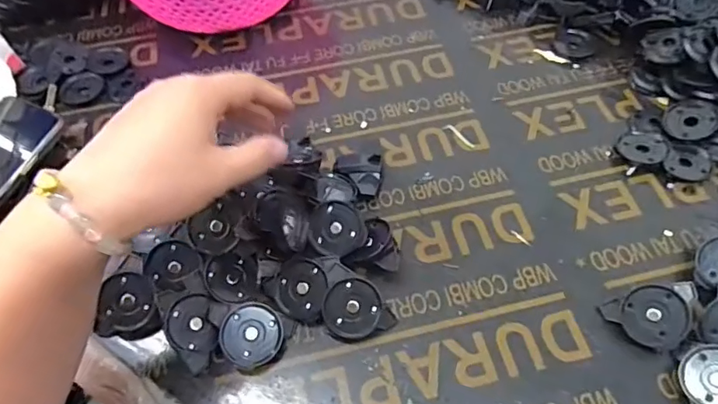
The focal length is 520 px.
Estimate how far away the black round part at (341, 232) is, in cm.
39.9
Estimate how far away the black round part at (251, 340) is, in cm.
36.6
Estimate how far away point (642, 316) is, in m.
0.36
